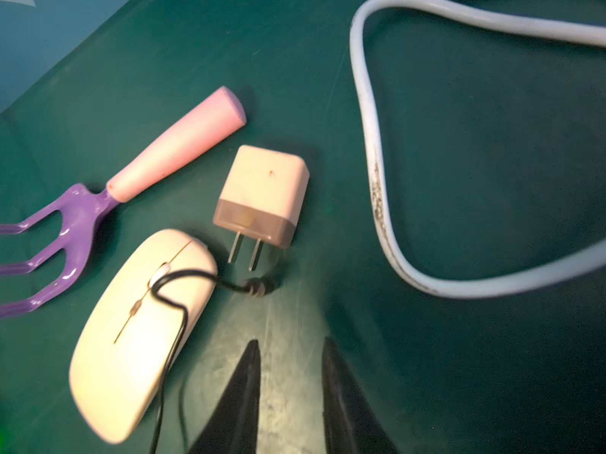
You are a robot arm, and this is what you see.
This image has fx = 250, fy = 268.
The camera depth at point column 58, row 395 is 16.0 centimeters.
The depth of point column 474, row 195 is 13.6 centimeters.
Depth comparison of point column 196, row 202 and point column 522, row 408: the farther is point column 196, row 202.
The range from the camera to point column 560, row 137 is 13.4 centimeters.
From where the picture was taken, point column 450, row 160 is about 14.1 centimeters away.
